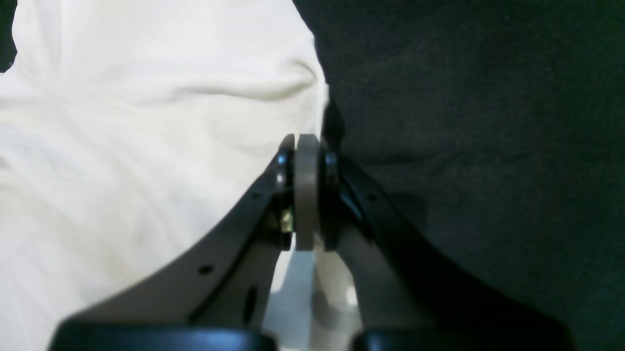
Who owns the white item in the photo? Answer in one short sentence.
The photo doesn't show who owns it, so I can't tell.

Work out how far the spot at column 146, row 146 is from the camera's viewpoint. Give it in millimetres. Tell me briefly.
Close to 159 mm.

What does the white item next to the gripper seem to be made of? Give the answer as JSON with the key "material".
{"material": "fabric"}

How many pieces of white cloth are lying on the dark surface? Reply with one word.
One

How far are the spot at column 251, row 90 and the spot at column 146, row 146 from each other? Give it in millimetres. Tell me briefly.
My estimate is 72 mm.

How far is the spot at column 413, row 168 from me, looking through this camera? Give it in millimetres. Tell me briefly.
I'd estimate 149 mm.

